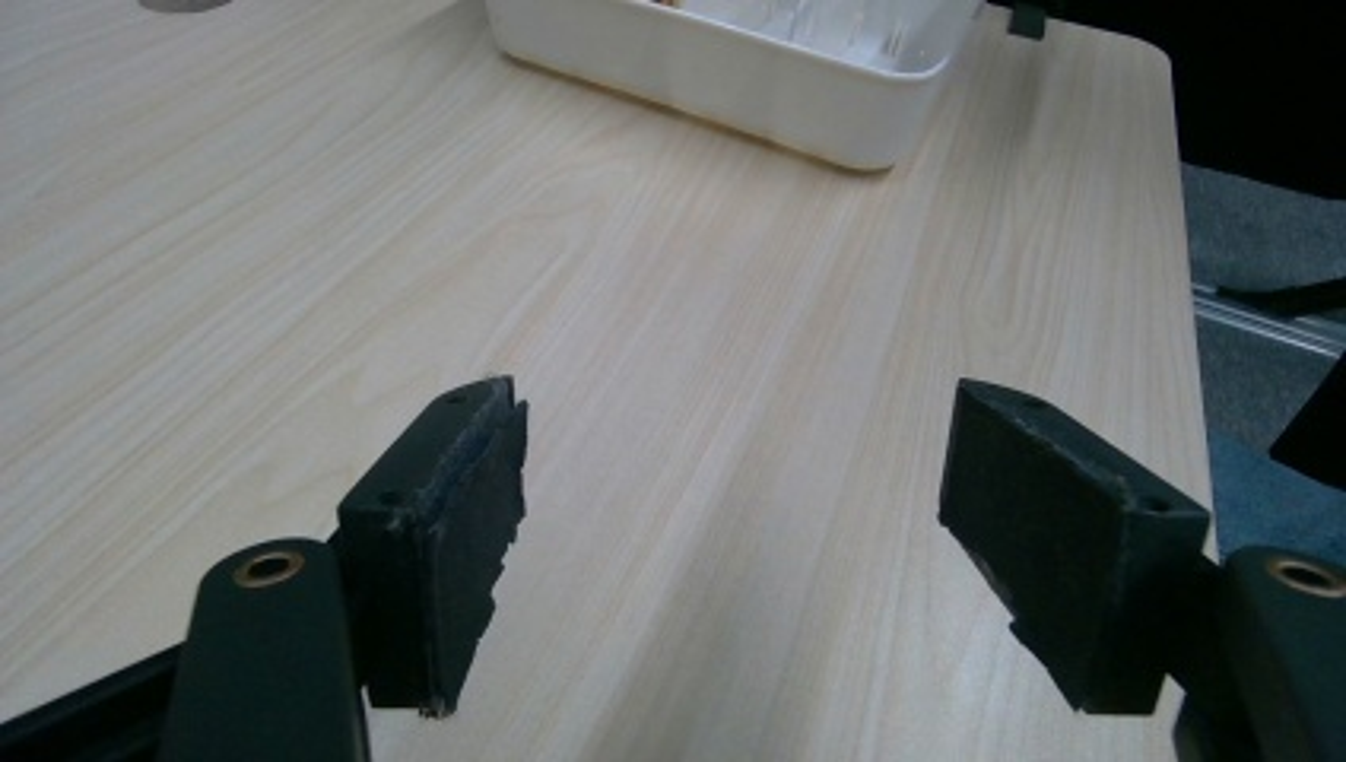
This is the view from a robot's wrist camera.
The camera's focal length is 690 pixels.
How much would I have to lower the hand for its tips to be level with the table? ~8.2cm
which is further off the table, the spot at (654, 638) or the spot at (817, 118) the spot at (817, 118)
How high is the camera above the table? ~17.4cm
